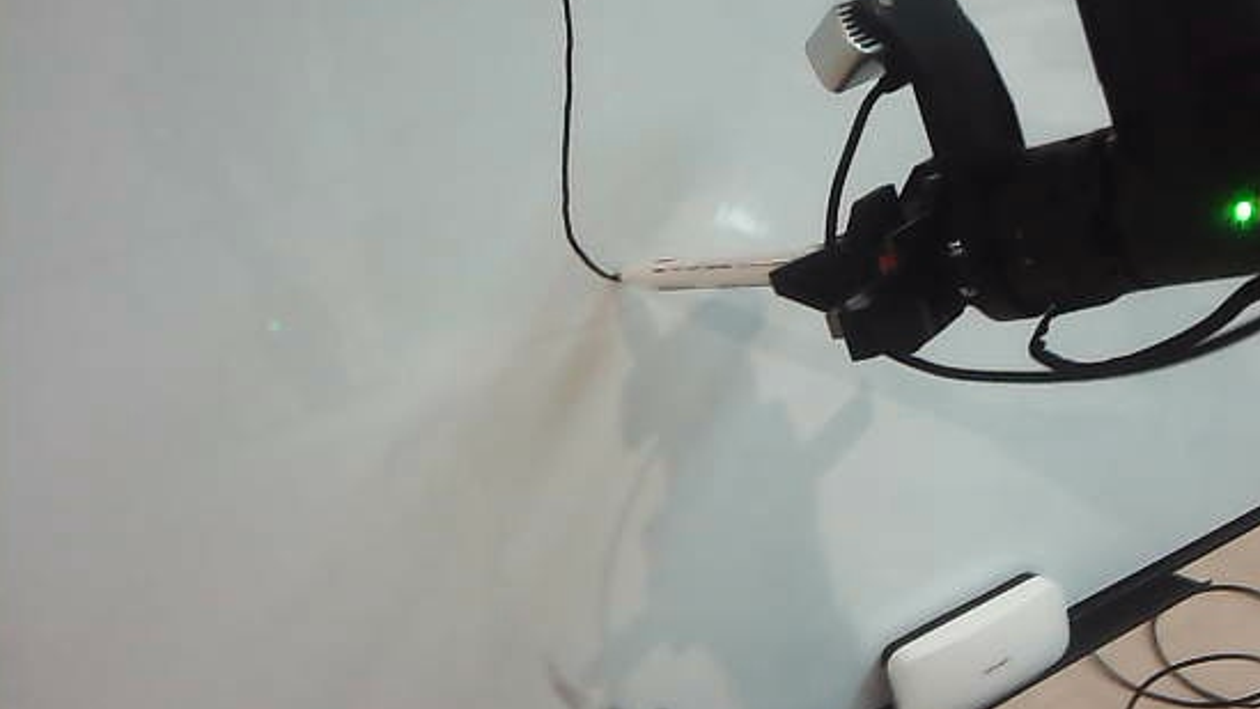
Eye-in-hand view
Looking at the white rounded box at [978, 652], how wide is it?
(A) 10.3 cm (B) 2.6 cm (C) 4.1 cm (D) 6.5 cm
D
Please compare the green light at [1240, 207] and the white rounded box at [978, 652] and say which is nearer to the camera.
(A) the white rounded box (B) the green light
B
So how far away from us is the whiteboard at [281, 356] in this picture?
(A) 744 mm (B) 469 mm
B
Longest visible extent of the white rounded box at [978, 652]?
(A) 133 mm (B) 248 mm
A
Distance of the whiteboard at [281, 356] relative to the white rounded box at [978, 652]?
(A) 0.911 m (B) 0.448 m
B
